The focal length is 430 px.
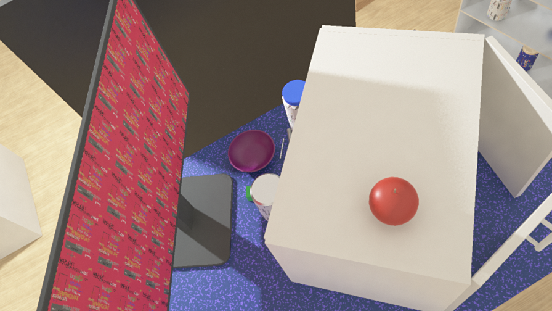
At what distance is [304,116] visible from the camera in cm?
75.0

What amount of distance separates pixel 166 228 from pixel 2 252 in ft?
5.646

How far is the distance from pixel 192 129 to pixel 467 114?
3.303 feet

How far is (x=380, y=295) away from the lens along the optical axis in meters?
0.797

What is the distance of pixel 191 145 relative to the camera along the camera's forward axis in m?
1.568

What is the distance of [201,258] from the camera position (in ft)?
3.098

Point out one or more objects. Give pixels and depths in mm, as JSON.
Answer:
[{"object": "bowl", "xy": [251, 150], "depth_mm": 1057}, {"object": "monitor", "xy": [133, 184], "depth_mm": 708}]

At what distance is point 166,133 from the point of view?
2.836 feet

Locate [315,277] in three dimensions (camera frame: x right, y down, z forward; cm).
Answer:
(7.2, 22.5, 79.5)

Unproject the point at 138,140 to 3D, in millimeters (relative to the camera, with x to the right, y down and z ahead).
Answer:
(-236, -25, 743)

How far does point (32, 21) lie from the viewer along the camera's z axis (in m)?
0.955

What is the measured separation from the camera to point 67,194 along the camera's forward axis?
1.781 feet

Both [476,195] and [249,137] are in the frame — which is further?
[249,137]

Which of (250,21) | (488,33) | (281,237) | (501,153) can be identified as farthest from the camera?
(488,33)

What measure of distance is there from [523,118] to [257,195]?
1.669 ft

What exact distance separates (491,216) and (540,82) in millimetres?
1482

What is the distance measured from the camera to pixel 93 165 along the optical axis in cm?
60.0

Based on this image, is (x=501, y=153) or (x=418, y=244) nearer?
(x=418, y=244)
